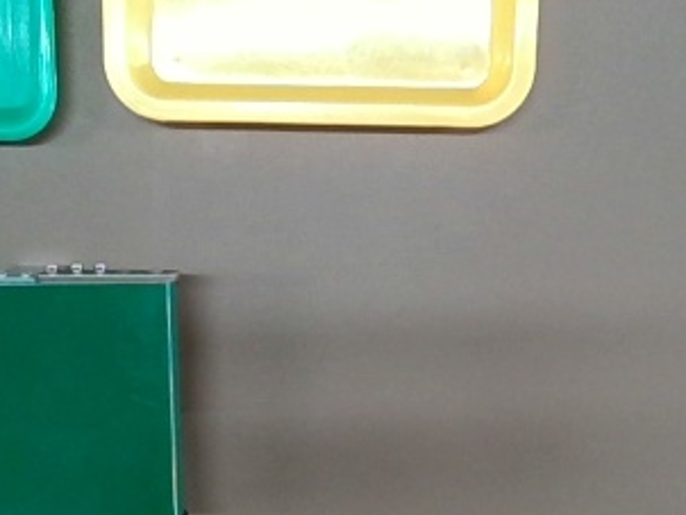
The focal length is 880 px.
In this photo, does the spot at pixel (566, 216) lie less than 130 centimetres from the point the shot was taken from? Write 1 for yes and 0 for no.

1

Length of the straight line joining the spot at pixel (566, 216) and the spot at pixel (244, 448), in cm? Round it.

approximately 27 centimetres

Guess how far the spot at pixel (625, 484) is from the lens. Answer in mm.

approximately 600 millimetres

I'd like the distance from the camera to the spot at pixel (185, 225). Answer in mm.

approximately 583 millimetres

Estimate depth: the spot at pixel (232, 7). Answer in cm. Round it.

approximately 57 centimetres

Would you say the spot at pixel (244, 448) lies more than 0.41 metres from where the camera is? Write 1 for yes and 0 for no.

1

